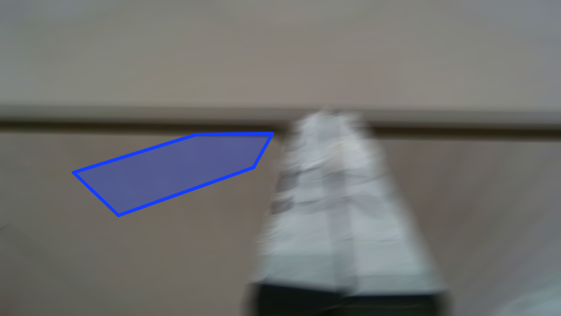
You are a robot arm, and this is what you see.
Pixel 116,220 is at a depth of 468mm.
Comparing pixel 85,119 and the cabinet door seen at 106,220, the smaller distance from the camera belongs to pixel 85,119.
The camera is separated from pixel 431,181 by 362mm.
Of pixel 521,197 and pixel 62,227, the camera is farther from pixel 62,227.
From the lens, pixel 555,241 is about 450mm away.
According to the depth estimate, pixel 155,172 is 375mm from the camera.
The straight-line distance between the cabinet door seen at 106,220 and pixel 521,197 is 491mm.
